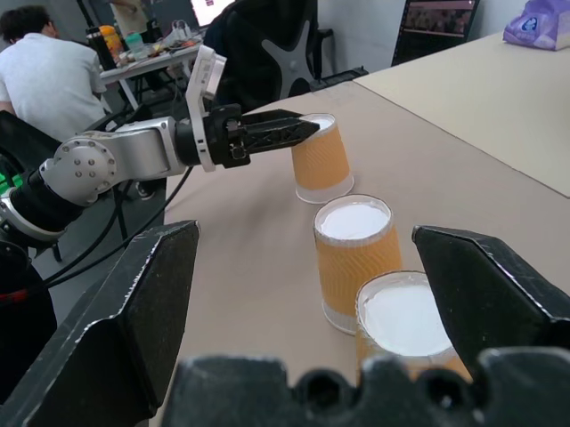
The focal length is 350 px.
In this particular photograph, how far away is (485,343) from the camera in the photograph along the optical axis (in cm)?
7.1

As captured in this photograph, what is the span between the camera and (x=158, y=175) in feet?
1.206

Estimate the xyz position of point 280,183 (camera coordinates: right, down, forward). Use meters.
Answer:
(0.002, -0.034, 0.467)

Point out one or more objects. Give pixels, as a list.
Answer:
- cluttered desk (153,63)

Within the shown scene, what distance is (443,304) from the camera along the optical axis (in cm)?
8.8

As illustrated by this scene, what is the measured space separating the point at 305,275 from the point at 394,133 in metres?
0.292

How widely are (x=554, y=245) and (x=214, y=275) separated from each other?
0.301 m

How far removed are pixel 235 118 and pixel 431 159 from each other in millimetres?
247

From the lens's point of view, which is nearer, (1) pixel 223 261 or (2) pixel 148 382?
(2) pixel 148 382

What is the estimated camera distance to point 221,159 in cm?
35.9

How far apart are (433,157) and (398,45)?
93.2 centimetres

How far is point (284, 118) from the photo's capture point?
14.02 inches

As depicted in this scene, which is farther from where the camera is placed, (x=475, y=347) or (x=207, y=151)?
(x=207, y=151)

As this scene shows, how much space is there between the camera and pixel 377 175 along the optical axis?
1.411ft

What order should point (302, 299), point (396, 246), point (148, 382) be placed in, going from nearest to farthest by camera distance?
point (148, 382), point (396, 246), point (302, 299)

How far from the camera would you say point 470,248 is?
0.076 metres

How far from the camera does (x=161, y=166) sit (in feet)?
1.192

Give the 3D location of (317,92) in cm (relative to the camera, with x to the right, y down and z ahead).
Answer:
(8.0, -24.7, 74.5)
